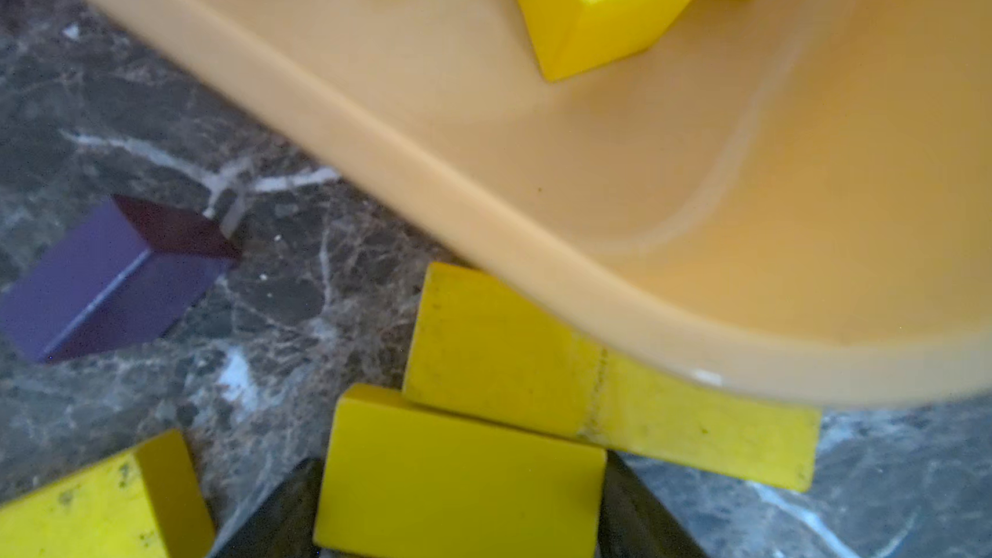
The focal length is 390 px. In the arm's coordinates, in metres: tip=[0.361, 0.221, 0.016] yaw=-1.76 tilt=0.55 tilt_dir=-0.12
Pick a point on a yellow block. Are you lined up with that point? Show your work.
Yellow block: at (457, 491)
Where the gripper would land: (459, 472)
Offset right in the image: about 0.001 m
Offset up in the image: about 0.002 m
Image right, in the arm's axes = (cos(yaw), sin(yaw)) = (cos(-1.76), sin(-1.76)) = (-0.188, -0.982)
Image up, in the arm's axes = (-sin(yaw), cos(yaw)) = (0.982, -0.188)
Move = offset right * image right + offset up * image up = 0.001 * (-0.188, -0.982) + 0.002 * (0.982, -0.188) = (0.002, -0.001) m
New position = tip + move = (0.361, 0.221) + (0.002, -0.001) = (0.363, 0.220) m
Distance to move = sqrt(0.002^2 + (-0.001)^2) = 0.002 m
Lined up (within 0.02 m)? 0.002 < 0.02, so yes
